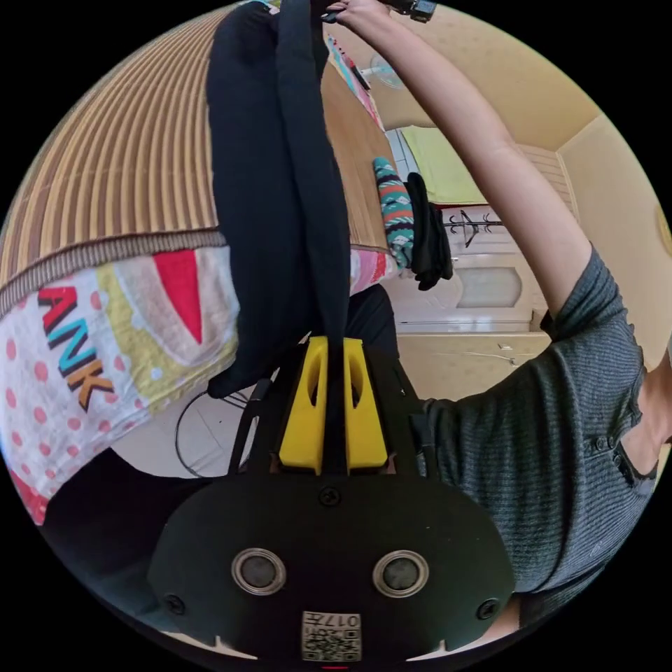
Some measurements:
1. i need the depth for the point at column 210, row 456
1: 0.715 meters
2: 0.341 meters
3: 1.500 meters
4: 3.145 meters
1
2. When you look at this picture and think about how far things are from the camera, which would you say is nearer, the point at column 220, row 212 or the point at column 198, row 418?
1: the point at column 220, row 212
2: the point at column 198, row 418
1
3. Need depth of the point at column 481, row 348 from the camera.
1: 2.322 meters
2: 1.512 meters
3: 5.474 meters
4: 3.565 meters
2
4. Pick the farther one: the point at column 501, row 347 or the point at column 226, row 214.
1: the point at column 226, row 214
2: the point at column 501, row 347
2
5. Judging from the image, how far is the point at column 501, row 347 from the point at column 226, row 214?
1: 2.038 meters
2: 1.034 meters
1
